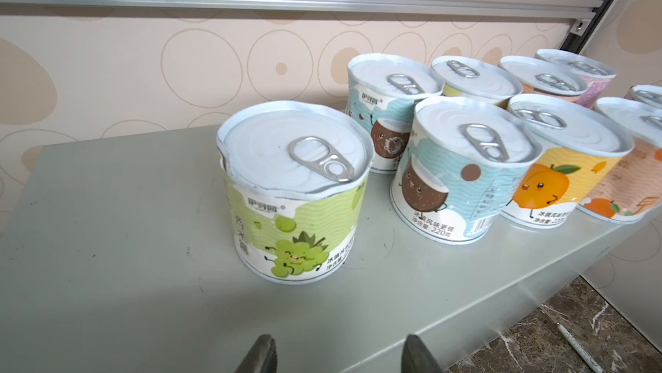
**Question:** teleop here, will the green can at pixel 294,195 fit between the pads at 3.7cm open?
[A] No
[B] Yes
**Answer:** [A]

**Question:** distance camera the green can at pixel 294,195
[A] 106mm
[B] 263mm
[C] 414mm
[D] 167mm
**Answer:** [A]

